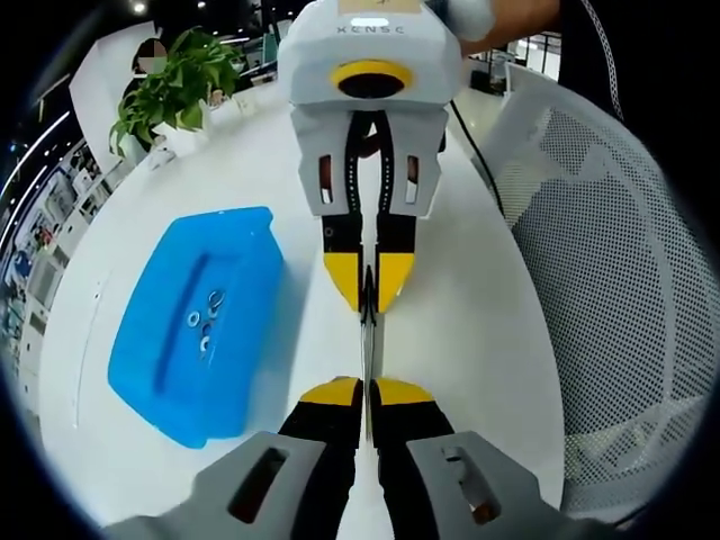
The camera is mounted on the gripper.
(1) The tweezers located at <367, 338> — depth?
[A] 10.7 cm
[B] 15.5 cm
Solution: [B]
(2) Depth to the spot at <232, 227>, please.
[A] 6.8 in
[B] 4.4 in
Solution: [A]
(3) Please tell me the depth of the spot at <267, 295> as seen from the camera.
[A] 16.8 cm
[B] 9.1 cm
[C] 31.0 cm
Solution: [A]
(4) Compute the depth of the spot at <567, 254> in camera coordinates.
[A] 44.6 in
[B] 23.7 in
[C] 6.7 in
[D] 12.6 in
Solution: [C]
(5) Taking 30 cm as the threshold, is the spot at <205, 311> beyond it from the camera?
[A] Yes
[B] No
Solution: [B]
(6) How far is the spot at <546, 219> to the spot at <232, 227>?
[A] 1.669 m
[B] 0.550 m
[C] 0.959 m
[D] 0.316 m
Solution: [D]
